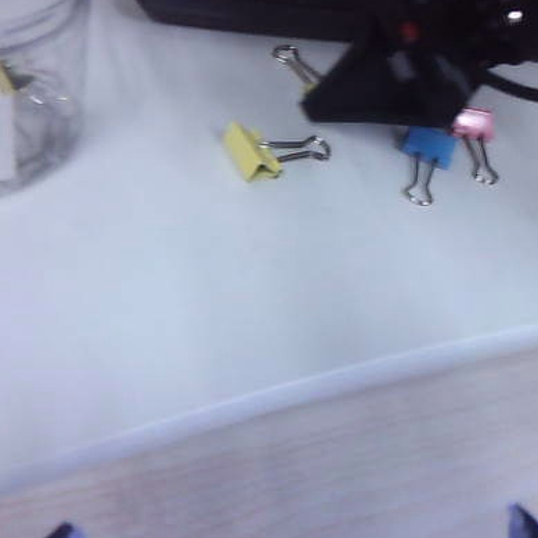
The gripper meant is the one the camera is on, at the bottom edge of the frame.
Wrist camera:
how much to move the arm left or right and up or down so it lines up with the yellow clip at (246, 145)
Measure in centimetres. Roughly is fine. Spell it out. four centimetres to the left; zero centimetres up
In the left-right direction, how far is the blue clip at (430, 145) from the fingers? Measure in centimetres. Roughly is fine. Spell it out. five centimetres to the right
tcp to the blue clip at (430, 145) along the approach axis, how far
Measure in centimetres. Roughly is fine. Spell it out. twenty-five centimetres
